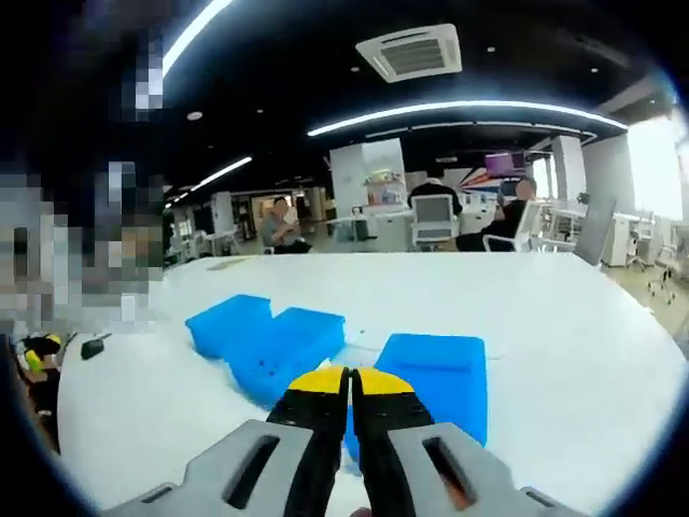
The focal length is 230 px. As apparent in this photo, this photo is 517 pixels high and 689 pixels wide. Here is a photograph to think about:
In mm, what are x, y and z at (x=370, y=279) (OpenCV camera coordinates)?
(65, 56, 680)

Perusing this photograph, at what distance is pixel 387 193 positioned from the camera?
370.7cm

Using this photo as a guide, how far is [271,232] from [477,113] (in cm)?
408.2

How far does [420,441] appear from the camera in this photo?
0.163ft

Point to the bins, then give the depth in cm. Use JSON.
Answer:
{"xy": [431, 381], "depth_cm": 24.8}

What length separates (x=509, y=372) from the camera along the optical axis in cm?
22.6

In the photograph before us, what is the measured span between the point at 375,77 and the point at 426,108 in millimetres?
1184

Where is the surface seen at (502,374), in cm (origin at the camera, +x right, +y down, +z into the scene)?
(20.5, 15.2, 22.8)

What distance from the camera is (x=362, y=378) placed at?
94mm

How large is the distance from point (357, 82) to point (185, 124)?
2.42 meters

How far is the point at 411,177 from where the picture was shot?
4.71m

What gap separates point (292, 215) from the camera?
2811mm

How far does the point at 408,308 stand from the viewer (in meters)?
0.47

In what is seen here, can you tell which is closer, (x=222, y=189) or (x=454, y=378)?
(x=454, y=378)

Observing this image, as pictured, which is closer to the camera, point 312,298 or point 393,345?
point 393,345

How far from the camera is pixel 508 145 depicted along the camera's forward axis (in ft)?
12.39

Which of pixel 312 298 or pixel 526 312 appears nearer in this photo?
pixel 526 312

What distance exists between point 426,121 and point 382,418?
478.3 centimetres
